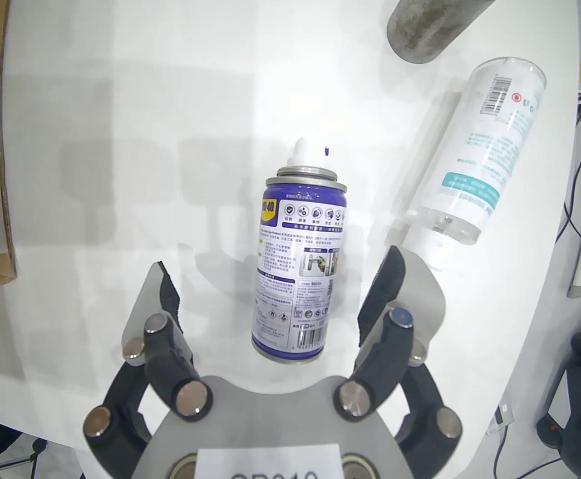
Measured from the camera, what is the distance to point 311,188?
0.325 feet

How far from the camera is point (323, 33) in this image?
13.1cm

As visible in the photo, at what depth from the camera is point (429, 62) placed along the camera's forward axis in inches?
5.25

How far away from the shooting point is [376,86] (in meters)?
0.14

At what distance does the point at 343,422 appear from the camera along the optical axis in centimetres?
5.4

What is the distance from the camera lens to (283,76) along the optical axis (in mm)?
135

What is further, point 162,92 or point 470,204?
point 162,92

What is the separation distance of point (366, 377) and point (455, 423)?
1.29 inches

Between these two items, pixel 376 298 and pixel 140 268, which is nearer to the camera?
pixel 376 298

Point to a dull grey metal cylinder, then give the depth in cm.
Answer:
[426,27], 9.9 cm

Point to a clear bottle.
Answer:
(482, 158)

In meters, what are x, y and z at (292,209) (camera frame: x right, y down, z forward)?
(0.004, -0.013, 0.100)

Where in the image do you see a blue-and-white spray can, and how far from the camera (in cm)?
[294, 253], 10.3 cm

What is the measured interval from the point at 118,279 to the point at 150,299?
9.0cm

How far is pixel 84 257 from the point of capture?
153 mm

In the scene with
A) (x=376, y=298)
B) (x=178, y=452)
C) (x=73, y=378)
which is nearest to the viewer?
(x=178, y=452)

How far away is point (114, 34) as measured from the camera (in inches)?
5.12

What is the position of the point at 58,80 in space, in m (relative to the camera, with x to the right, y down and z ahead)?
(-0.154, -0.110, 0.134)

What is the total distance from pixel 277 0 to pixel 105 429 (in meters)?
0.22

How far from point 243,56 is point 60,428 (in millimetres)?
343
